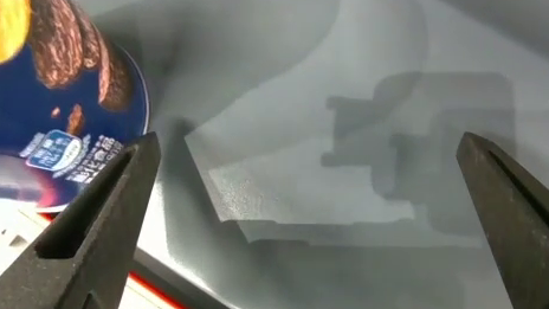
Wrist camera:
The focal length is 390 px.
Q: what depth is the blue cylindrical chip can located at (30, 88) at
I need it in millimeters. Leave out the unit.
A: 87
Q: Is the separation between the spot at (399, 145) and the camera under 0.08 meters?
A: No
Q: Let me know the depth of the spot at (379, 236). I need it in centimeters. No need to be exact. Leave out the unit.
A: 13
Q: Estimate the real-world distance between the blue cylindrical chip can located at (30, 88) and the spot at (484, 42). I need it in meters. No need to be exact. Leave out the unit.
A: 0.15
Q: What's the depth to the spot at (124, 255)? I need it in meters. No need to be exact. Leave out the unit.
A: 0.10
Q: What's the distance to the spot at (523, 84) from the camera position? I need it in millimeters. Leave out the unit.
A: 140
